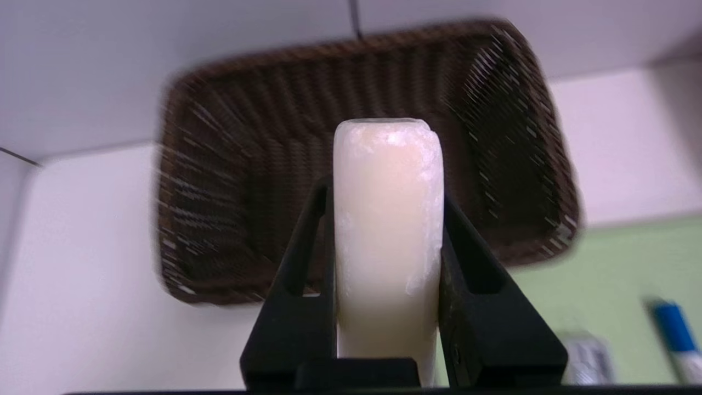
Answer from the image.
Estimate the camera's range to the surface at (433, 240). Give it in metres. 0.093 m
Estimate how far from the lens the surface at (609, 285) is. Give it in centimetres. 30.0 cm
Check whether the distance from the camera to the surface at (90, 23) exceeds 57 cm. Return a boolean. False
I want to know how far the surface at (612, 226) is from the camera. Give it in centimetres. 31.1 cm
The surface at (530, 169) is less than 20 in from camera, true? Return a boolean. True
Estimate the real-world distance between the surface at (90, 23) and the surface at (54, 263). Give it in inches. 10.2 in
